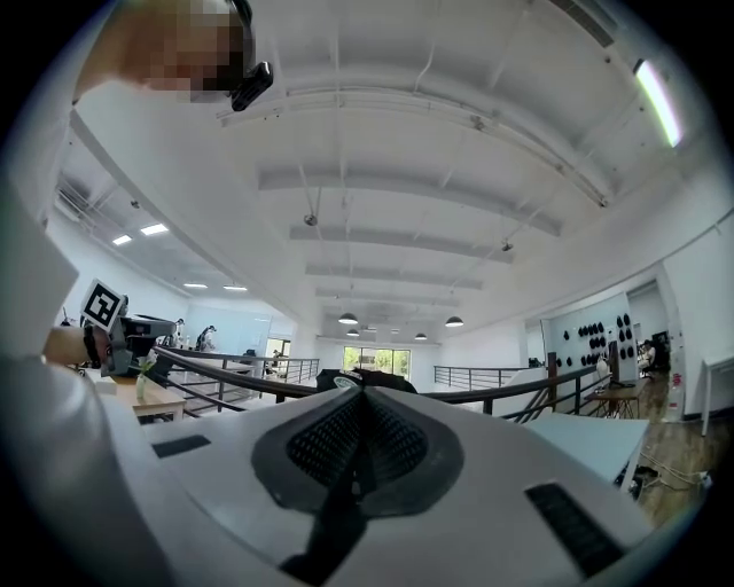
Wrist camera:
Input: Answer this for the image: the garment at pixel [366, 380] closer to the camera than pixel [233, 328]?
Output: Yes
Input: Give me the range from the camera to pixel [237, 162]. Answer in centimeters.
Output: Seen from the camera, pixel [237, 162] lies at a depth of 170.7 centimeters.
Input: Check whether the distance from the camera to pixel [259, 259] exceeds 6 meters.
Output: No
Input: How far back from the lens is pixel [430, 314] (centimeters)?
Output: The range from the camera to pixel [430, 314] is 706.9 centimeters.
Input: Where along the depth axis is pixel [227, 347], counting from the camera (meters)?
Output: Relative to the camera, pixel [227, 347] sits at a depth of 5.185 meters.
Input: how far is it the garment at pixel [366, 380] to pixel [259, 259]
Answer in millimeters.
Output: In the real scene, the garment at pixel [366, 380] and pixel [259, 259] are separated by 3296 millimeters, point to point.
